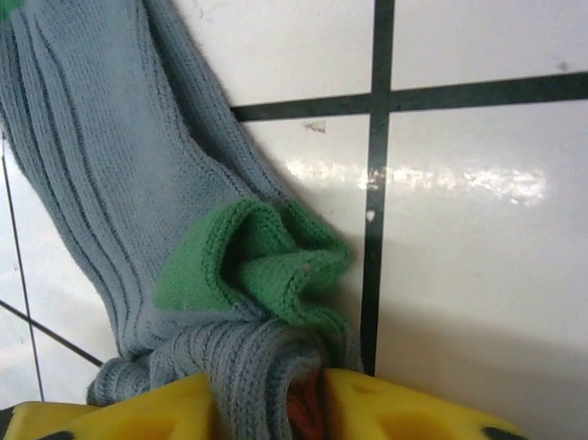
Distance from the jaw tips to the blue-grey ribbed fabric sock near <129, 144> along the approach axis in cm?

5.0 cm

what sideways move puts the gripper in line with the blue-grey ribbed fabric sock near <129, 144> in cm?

4.3 cm left

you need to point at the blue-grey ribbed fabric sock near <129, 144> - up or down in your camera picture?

up

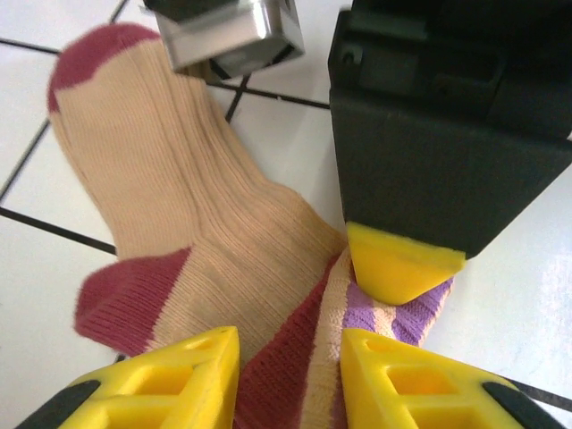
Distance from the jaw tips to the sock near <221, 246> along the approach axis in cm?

6.7 cm

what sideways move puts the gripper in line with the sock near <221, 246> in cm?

3.0 cm left

